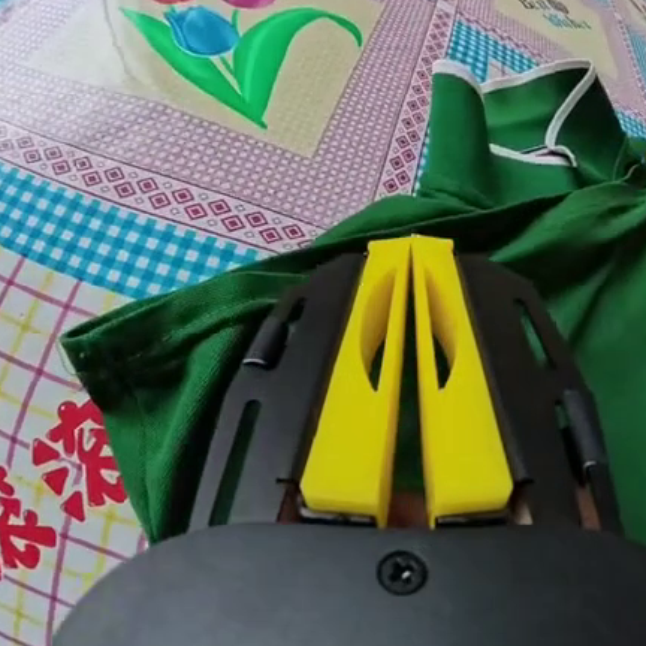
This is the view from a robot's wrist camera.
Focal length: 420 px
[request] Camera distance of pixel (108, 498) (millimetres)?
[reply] 196 millimetres.
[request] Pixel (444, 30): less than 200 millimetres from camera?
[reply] Nope.
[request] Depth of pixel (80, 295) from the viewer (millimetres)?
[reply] 218 millimetres.
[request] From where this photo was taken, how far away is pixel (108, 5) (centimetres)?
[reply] 26.1 centimetres.
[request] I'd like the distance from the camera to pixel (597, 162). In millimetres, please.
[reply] 341 millimetres.
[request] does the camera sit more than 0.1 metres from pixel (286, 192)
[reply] Yep.
